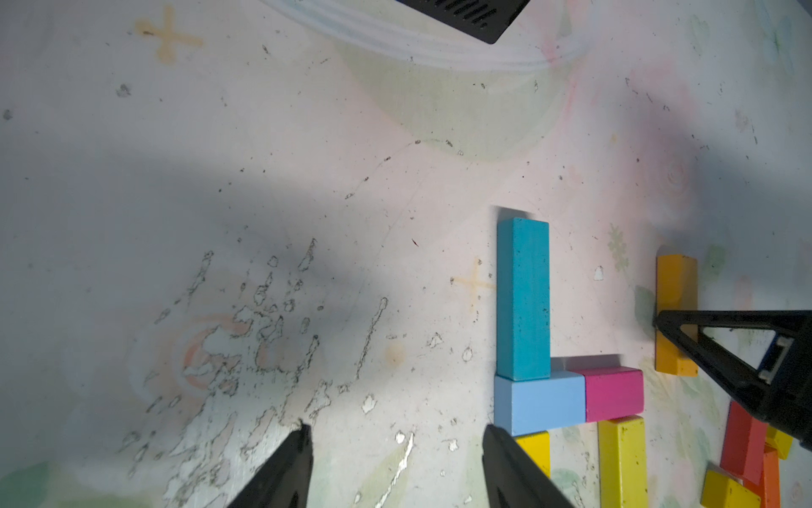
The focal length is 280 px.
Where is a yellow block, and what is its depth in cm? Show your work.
Pixel: (621, 434)
Endpoints: (599, 463), (646, 461)
Size in the image = sqrt((646 - 599)^2 + (463 - 461)^2) = 47 px
Physical size: about 3.2 cm
Depth = focal length * physical size / size in the image = 280 * 3.2 / 47 = 19.1 cm
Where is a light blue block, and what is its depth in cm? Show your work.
Pixel: (542, 404)
Endpoints: (537, 380), (541, 430)
Size in the image = sqrt((541 - 537)^2 + (430 - 380)^2) = 50 px
Physical size: about 2.8 cm
Depth = focal length * physical size / size in the image = 280 * 2.8 / 50 = 15.7 cm
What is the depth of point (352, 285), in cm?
14.5
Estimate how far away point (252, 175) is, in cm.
13.2
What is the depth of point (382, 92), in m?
0.156
